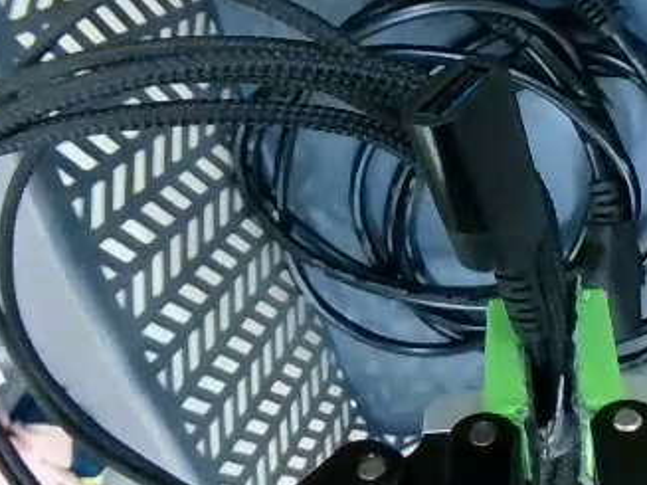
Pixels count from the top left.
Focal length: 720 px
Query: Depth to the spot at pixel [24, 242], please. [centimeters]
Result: 191.2 centimeters
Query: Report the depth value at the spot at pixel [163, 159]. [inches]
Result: 10.5 inches
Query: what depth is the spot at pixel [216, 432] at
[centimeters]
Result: 28.3 centimeters
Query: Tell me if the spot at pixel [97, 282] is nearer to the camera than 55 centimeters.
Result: Yes
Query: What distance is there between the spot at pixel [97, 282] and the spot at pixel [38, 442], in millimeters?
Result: 2226 millimeters
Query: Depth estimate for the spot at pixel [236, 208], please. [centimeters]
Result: 30.6 centimeters
